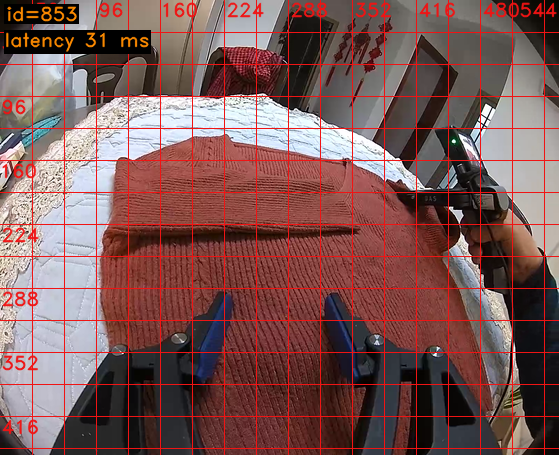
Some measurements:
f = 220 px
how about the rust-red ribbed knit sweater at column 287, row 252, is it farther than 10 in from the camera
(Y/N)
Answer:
N
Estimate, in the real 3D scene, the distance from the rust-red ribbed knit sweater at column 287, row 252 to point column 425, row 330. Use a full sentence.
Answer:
Going straight from the rust-red ribbed knit sweater at column 287, row 252 to point column 425, row 330 covers 5.3 in.
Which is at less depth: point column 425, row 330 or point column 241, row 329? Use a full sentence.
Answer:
Of point column 425, row 330 and point column 241, row 329, the camera is closer to point column 241, row 329.
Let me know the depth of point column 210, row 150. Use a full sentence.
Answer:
The camera is separated from point column 210, row 150 by 8.8 in.
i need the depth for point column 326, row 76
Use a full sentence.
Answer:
As far as I can tell, point column 326, row 76 is 99.8 in from the camera.
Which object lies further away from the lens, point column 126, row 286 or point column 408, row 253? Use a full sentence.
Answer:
From the camera's viewpoint, the farther of point column 126, row 286 and point column 408, row 253 is point column 408, row 253.
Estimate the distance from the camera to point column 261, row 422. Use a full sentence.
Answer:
From the viewpoint of this photo, point column 261, row 422 is 3.0 in away.
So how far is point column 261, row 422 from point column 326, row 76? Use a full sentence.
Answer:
The distance separating point column 261, row 422 and point column 326, row 76 is roughly 144.0 in.
